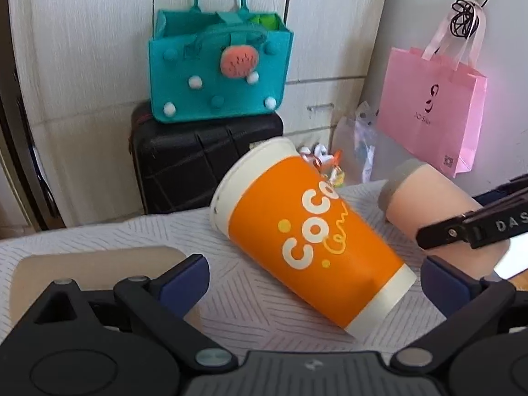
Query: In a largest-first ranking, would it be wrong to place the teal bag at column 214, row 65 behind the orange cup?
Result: yes
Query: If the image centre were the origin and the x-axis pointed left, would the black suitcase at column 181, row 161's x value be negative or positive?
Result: positive
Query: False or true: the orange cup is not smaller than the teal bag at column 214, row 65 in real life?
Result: false
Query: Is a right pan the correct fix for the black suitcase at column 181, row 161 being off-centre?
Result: no
